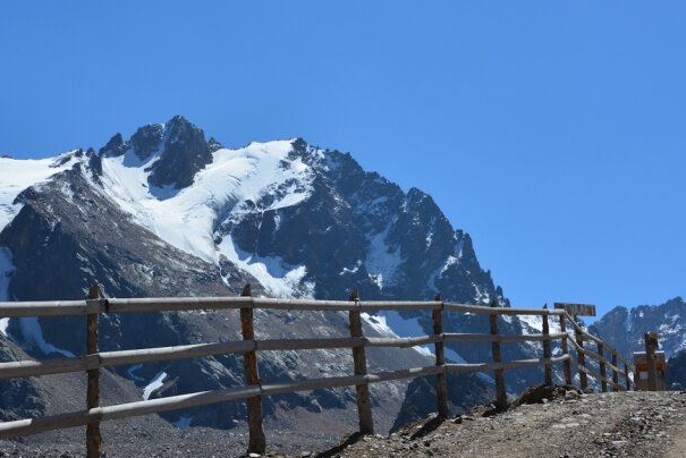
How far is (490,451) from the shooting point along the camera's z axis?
1313 cm

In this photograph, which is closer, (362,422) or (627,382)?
(362,422)

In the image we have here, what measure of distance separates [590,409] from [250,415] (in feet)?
20.1

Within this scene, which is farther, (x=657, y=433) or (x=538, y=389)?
(x=538, y=389)

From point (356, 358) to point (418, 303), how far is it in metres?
3.05

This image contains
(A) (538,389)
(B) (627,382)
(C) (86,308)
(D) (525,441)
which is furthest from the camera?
(B) (627,382)

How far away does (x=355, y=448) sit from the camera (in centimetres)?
1415

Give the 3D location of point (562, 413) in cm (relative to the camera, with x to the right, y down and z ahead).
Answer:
(360, 304, 1635)

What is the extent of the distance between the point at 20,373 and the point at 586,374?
17882 mm

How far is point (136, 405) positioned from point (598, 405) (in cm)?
890

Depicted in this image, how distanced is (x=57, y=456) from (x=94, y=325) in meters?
60.5

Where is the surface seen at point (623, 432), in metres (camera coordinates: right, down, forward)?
(3.95, 2.90, 14.14)

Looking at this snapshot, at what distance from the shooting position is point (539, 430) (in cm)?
1458

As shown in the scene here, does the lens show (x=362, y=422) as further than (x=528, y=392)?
No

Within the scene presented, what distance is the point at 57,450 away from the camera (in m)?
72.1

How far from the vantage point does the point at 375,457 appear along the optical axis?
13.7 metres

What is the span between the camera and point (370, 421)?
1567 centimetres

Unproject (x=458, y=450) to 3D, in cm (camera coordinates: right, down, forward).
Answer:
(160, 309, 1366)

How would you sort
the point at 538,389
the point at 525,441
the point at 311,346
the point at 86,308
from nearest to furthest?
the point at 86,308 < the point at 525,441 < the point at 311,346 < the point at 538,389

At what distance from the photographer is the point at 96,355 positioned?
1051 cm

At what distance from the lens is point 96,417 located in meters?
10.5

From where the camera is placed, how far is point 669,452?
12508mm

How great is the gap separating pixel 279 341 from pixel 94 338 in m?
3.94
